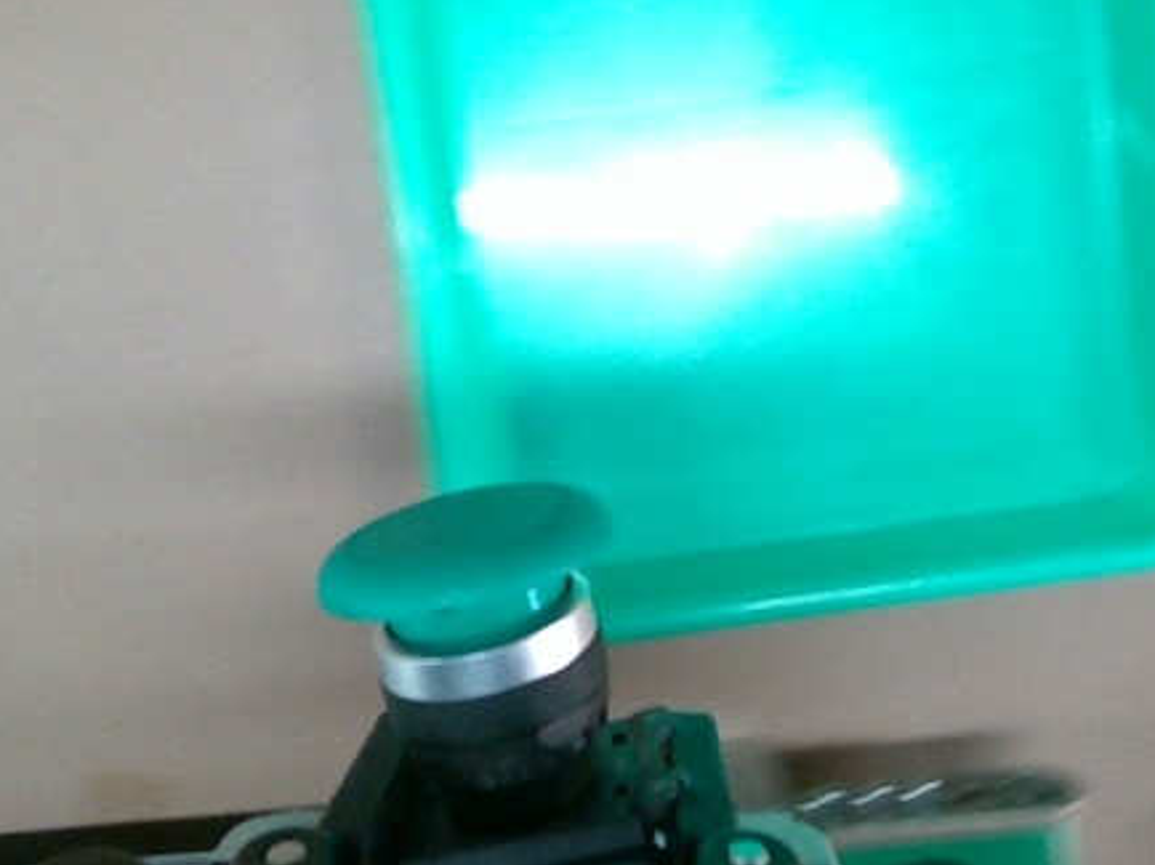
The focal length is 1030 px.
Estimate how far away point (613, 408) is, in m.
0.344
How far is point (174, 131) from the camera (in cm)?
33.2
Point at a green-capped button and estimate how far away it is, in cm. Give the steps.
Pixel: (461, 570)
Edges: (319, 595), (603, 548)
Apparent size = sqrt((603 - 319)^2 + (595 - 548)^2) = 288 px
Real size: about 3.8 cm
Depth = focal length * real size / apparent size = 1030 * 3.8 / 288 = 13.6 cm
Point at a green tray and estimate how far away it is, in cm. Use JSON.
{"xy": [791, 97], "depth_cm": 33.4}
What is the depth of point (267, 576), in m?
0.349
